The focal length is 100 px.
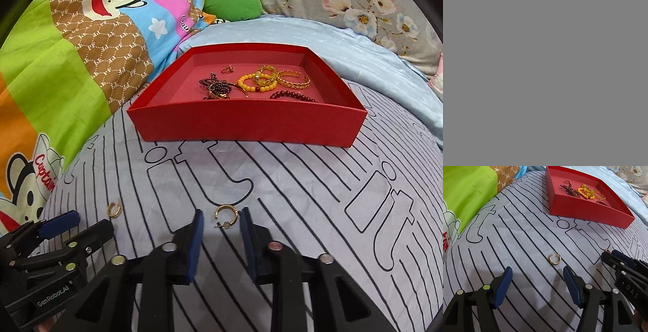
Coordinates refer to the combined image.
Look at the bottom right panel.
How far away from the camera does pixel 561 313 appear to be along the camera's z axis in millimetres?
108

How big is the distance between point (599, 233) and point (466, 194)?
0.287 m

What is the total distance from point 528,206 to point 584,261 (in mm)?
148

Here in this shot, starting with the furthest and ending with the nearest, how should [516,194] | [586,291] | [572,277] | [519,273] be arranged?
[516,194] → [519,273] → [572,277] → [586,291]

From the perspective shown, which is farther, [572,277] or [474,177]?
[474,177]

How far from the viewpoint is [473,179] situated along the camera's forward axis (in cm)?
12.4

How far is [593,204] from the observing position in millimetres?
152

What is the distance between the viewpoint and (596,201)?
256mm

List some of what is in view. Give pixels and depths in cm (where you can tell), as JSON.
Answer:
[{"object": "red box", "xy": [588, 212], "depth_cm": 17.4}, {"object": "colourful cartoon quilt", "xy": [449, 194]}]

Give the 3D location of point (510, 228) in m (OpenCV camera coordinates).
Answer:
(-0.056, -0.033, 0.151)

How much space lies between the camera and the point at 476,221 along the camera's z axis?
14.6 cm

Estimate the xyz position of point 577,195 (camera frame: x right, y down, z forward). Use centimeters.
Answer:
(8.9, -14.3, 23.0)

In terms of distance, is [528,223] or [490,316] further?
[528,223]

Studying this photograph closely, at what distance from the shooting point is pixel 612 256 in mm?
129

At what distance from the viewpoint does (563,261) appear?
0.143m

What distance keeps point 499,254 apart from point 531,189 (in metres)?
0.189

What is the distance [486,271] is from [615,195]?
40.6 cm

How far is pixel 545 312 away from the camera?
4.15 inches
